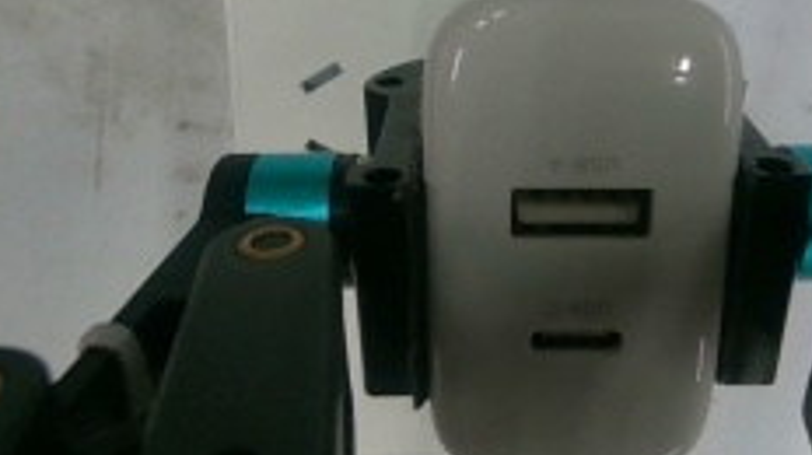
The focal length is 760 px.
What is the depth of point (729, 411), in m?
0.191
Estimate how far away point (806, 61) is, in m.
0.177
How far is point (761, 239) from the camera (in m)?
0.088
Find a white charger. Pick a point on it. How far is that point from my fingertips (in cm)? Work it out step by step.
Where the fingertips would meet: at (545, 208), depth ≈ 11.2 cm
White charger: at (582, 71), depth ≈ 8.3 cm
Ahead = object depth - fingertip depth = 8.3 - 11.2 = -2.9 cm
Right of the fingertips ≈ 0.2 cm
Down from the fingertips ≈ -1.6 cm
Total distance = √(ahead² + right² + down²) = √((-2.9)² + 0.2² + (-1.6)²) = 3.3 cm
